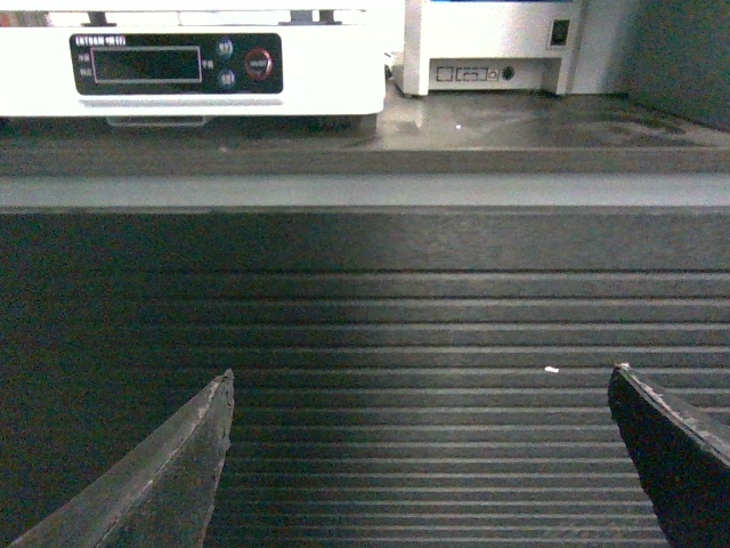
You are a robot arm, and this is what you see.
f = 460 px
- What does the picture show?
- Two dark gripper fingers are over a dark ridged surface, with a white device with a display panel and another white device with ports behind it.
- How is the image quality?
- The image is dim and grainy, with dark shadowed areas in the lower part.
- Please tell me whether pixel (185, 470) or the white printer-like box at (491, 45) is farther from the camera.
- The white printer-like box at (491, 45)
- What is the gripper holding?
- Nothing
